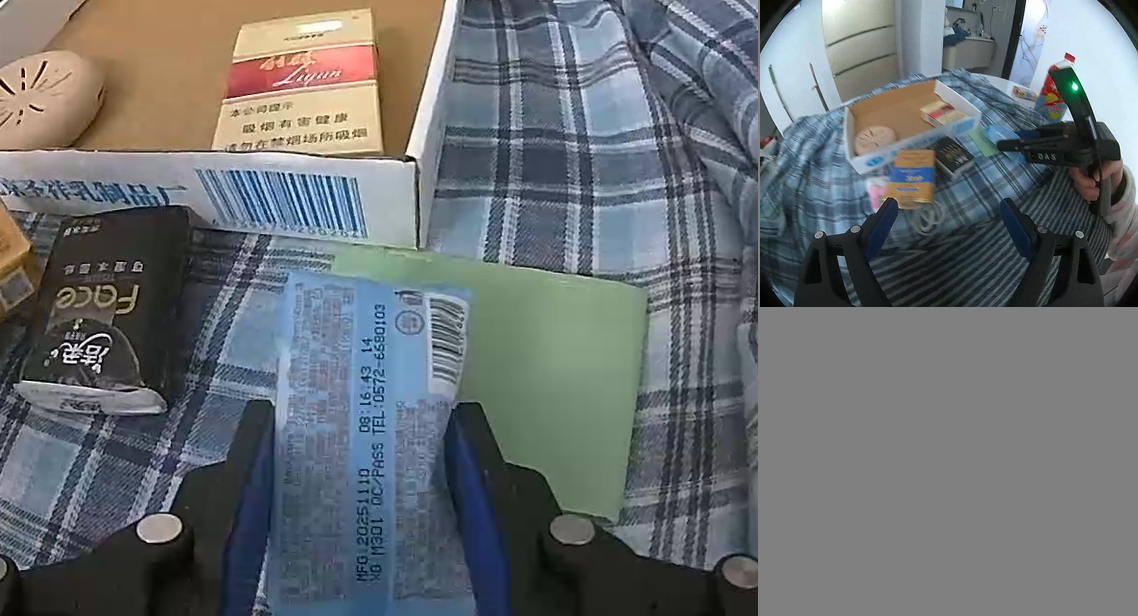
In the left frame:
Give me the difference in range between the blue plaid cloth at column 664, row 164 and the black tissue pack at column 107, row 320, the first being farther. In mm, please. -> With the black tissue pack at column 107, row 320 set to zero depth, the blue plaid cloth at column 664, row 164 sits at 31 millimeters.
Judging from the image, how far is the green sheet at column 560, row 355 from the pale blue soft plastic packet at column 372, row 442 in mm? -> The 3D distance between the green sheet at column 560, row 355 and the pale blue soft plastic packet at column 372, row 442 comes to 68 millimeters.
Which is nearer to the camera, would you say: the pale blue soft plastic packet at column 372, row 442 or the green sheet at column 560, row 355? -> From the camera's viewpoint, the closer of the pale blue soft plastic packet at column 372, row 442 and the green sheet at column 560, row 355 is the pale blue soft plastic packet.
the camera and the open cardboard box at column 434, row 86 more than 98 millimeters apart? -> Yes
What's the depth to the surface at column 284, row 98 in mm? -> The range from the camera to the surface at column 284, row 98 is 188 millimeters.
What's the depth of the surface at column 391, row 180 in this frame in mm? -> In this image, the depth of the surface at column 391, row 180 is roughly 152 millimeters.
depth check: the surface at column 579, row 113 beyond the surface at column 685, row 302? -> Yes
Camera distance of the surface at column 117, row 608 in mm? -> In camera coordinates, the surface at column 117, row 608 has a depth of 62 millimeters.
